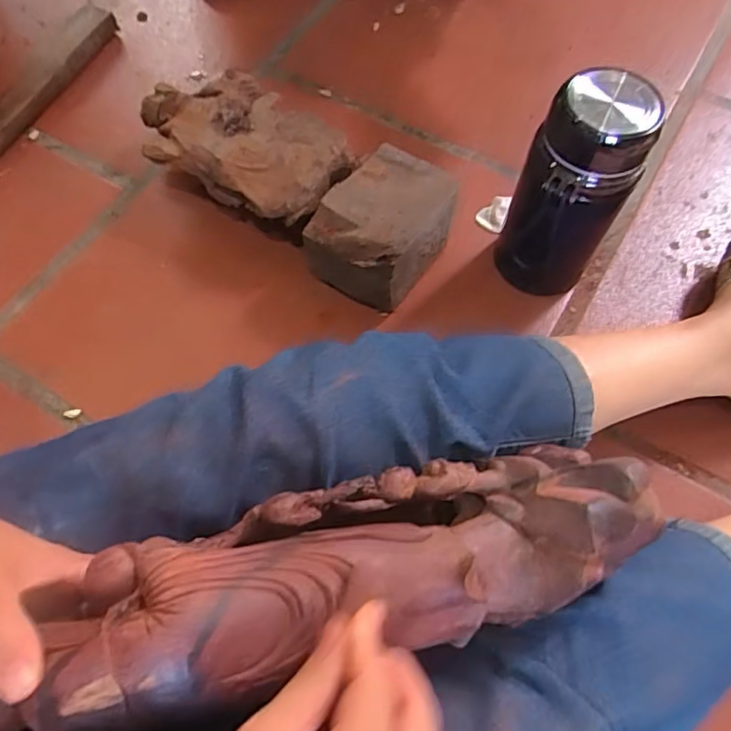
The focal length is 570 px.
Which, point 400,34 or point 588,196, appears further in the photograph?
point 400,34

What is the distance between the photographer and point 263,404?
35.0 centimetres

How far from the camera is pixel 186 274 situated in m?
0.638

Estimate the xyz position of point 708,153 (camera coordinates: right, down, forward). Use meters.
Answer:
(0.419, -0.259, 0.691)

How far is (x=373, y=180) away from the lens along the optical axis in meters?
0.566

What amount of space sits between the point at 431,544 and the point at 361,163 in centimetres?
40.8

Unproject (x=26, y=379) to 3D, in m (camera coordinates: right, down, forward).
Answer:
(-0.344, 0.014, 0.575)

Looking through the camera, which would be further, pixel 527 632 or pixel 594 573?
pixel 527 632

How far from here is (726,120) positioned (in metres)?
0.711

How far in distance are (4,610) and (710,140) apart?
834mm

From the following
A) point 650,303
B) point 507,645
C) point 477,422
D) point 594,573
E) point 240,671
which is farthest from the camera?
point 650,303

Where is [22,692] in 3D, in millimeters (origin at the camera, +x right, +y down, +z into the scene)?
(-141, 134, 232)

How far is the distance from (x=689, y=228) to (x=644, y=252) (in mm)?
66

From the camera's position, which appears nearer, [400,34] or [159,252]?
[159,252]

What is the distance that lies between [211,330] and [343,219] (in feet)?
0.625

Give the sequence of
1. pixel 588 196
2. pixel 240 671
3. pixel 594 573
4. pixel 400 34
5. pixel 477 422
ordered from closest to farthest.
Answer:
pixel 240 671 < pixel 594 573 < pixel 477 422 < pixel 588 196 < pixel 400 34

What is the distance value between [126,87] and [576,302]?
25.51 inches

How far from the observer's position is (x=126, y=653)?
23.8 cm

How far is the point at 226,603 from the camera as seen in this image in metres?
0.257

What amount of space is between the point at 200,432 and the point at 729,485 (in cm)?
47.6

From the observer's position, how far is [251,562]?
0.277 meters

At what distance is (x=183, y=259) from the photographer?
647 millimetres

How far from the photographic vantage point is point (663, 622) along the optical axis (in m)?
0.368
